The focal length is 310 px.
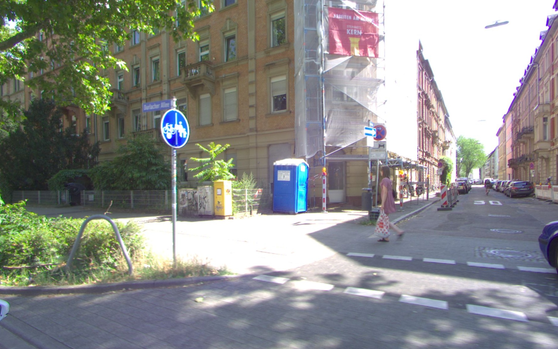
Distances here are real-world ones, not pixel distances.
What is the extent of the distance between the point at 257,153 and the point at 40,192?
1452 centimetres

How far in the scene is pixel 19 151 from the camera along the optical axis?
70.3ft

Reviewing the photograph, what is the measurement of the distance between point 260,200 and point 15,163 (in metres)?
17.8

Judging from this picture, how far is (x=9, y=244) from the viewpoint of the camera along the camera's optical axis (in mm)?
4890

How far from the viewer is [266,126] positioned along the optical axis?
58.4 ft

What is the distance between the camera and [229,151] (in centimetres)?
1957

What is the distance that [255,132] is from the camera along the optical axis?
1803 centimetres

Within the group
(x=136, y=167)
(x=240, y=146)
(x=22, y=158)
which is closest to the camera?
(x=136, y=167)

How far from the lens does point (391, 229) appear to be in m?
7.02

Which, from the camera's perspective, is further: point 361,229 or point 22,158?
point 22,158

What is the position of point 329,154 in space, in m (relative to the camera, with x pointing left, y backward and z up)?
(-2.77, -16.77, 1.06)

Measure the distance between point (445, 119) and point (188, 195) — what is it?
227ft

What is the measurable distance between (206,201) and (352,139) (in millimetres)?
7058

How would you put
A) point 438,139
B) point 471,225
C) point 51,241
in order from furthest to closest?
point 438,139 → point 471,225 → point 51,241

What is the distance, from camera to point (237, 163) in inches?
759

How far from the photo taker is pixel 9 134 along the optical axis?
804 inches

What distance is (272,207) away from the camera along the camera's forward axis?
525 inches

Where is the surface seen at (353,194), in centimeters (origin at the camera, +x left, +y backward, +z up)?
(-411, -1688, -105)

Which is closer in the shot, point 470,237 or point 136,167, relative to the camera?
point 470,237

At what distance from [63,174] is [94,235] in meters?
17.7

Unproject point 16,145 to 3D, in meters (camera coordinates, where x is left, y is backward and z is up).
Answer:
(17.61, -20.83, 1.87)

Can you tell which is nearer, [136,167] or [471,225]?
[471,225]

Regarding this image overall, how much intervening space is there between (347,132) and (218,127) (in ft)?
27.3
